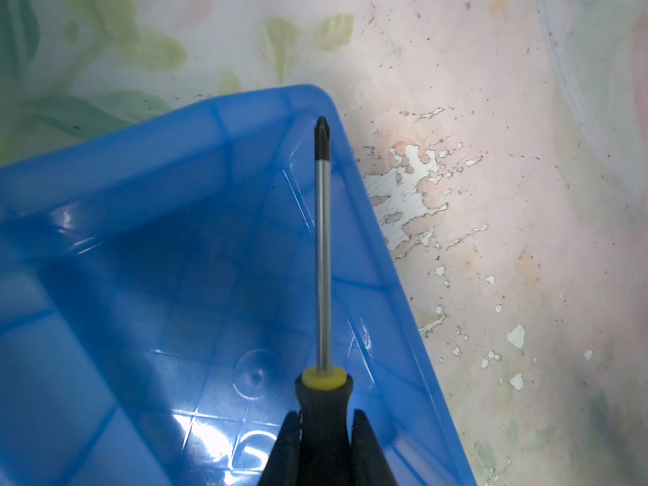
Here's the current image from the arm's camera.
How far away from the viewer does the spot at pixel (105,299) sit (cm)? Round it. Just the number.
12
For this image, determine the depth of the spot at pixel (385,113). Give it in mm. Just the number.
165
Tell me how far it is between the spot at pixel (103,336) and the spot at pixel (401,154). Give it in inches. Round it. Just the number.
7
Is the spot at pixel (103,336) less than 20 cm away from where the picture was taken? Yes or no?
yes
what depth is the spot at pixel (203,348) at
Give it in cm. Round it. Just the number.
13
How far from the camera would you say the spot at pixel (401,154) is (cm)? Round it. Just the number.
17
